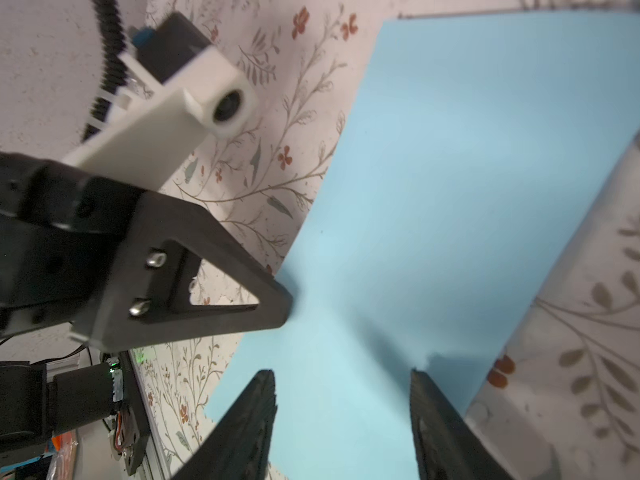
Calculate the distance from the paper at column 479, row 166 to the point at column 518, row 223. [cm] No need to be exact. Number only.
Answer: 2
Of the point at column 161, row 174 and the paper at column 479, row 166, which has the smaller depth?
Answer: paper at column 479, row 166
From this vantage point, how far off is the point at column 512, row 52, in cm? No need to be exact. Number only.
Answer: 9
